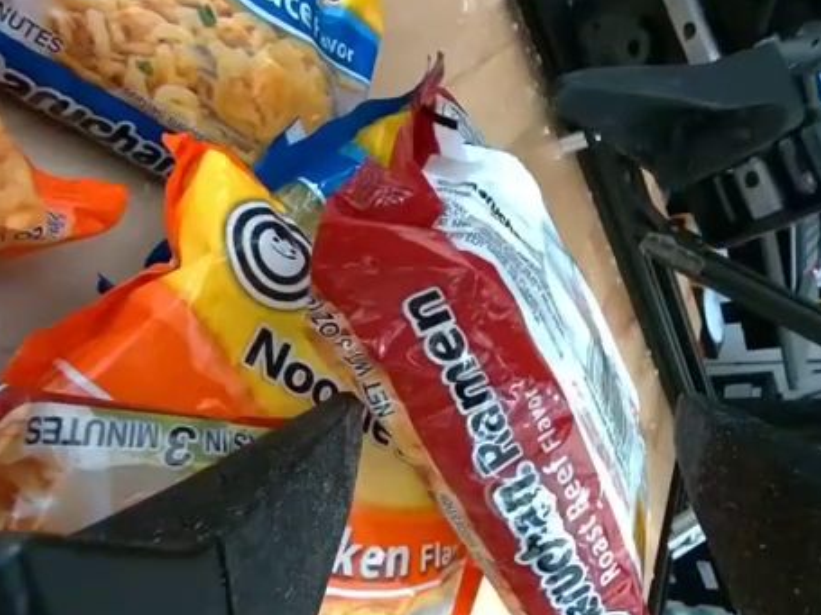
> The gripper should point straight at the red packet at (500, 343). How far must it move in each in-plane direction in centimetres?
left 0.3, up 1.1
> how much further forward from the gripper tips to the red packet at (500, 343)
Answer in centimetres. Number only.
0.7
